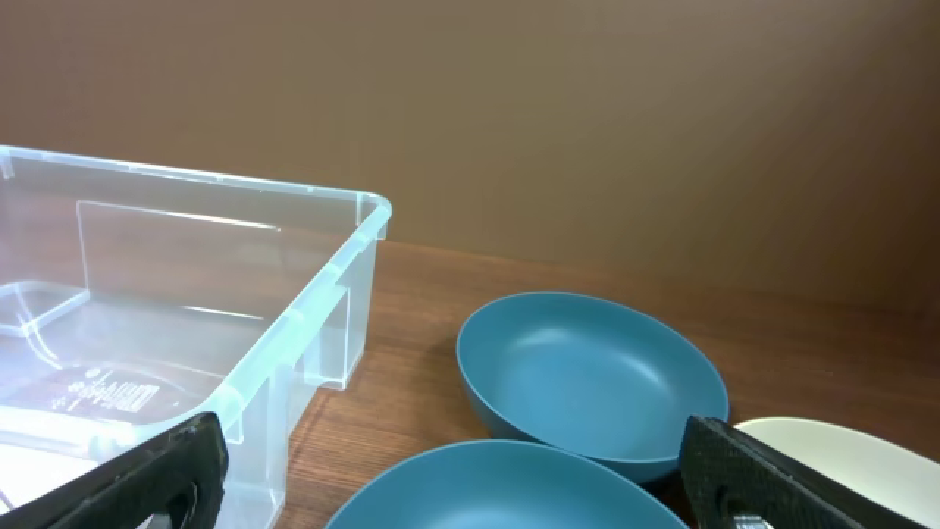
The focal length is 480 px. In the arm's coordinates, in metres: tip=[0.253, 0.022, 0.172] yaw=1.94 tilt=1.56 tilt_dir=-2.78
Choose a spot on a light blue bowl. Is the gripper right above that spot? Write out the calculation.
Light blue bowl: at (589, 382)
Spot straight below the gripper: below the picture
Error right in the picture ~ 0.126 m
Error up in the picture ~ 0.258 m
Picture right, in the arm's axes = (cos(yaw), sin(yaw)) = (cos(1.94), sin(1.94)) = (-0.361, 0.933)
Picture up, in the arm's axes = (-sin(yaw), cos(yaw)) = (-0.933, -0.361)
Move = error right * picture right + error up * picture up = 0.126 * (-0.361, 0.933) + 0.258 * (-0.933, -0.361) = (-0.286, 0.024) m
New position = tip + move = (0.253, 0.022) + (-0.286, 0.024) = (-0.033, 0.046) m
Distance to move = sqrt((-0.286)**2 + 0.024**2) = 0.287 m
Lined up (within 0.02 m)? 0.287 >= 0.02, so no
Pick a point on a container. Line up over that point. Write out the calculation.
Container: at (187, 274)
Spot straight below the gripper: below the picture
Error right in the picture ~ -0.244 m
Error up in the picture ~ 0.317 m
Picture right, in the arm's axes = (cos(yaw), sin(yaw)) = (cos(1.94), sin(1.94)) = (-0.361, 0.933)
Picture up, in the arm's axes = (-sin(yaw), cos(yaw)) = (-0.933, -0.361)
Move = error right * picture right + error up * picture up = -0.244 * (-0.361, 0.933) + 0.317 * (-0.933, -0.361) = (-0.208, -0.342) m
New position = tip + move = (0.253, 0.022) + (-0.208, -0.342) = (0.045, -0.320) m
Distance to move = sqrt((-0.208)**2 + (-0.342)**2) = 0.400 m
Lined up already (within 0.02 m)? 0.400 >= 0.02, so no
